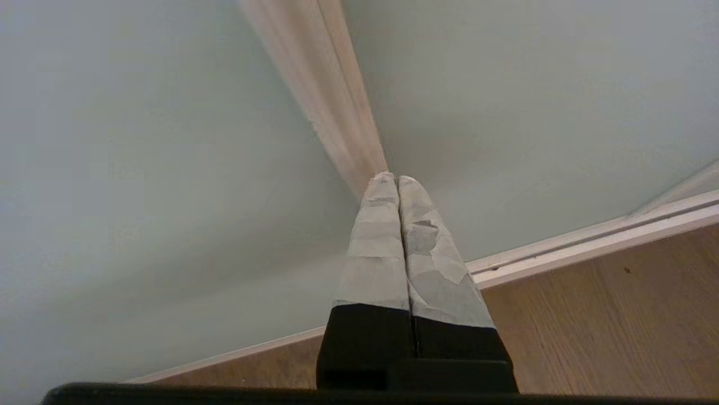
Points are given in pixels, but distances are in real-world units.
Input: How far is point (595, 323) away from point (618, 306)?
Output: 6.8 cm.
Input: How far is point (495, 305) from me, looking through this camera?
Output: 83.1 cm.
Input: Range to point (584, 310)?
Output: 80.9 cm.
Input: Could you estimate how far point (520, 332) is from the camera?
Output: 80.7 cm.
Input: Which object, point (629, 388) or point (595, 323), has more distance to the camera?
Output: Point (595, 323).
